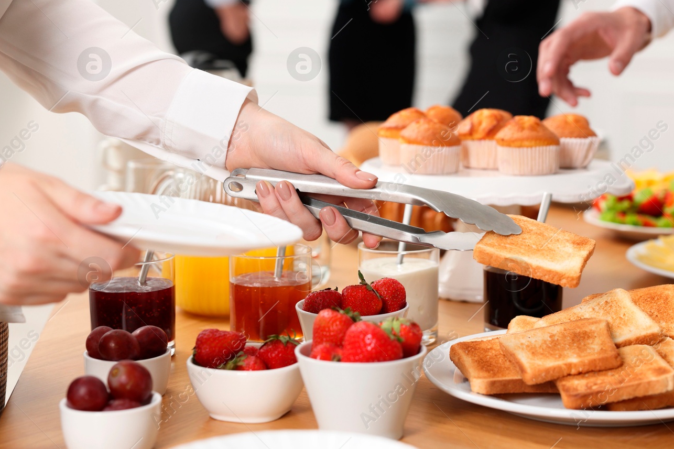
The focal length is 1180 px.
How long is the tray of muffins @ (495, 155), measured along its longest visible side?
0.272 metres
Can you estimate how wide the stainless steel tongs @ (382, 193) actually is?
0.043 metres
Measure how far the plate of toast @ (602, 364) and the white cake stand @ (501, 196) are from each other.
0.297 metres
